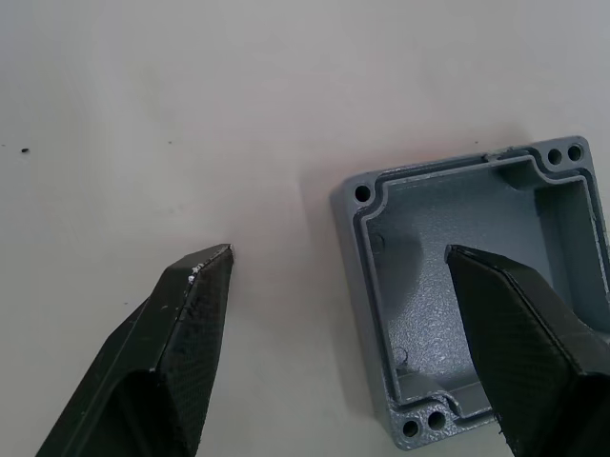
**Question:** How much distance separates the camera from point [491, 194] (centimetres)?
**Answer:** around 11.4 cm

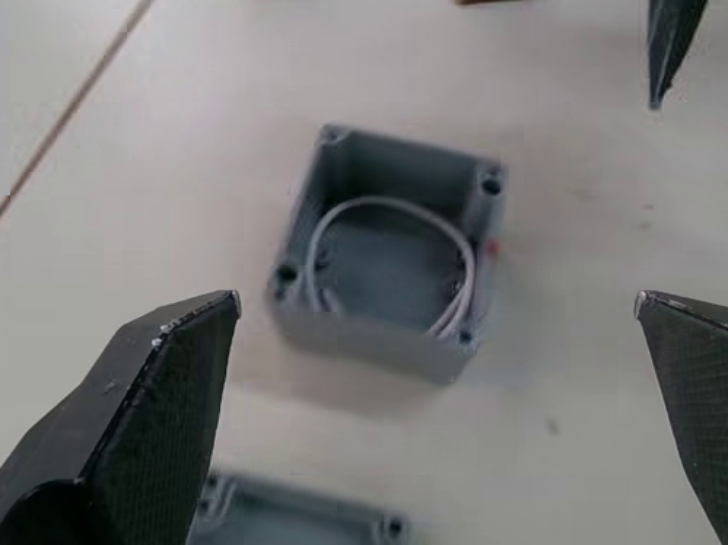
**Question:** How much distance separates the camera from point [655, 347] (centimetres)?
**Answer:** around 9.5 cm

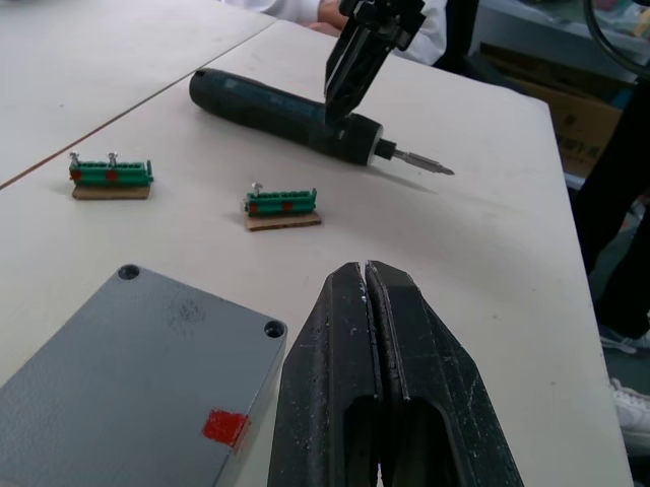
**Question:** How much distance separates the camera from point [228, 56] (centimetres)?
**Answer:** around 44.8 cm

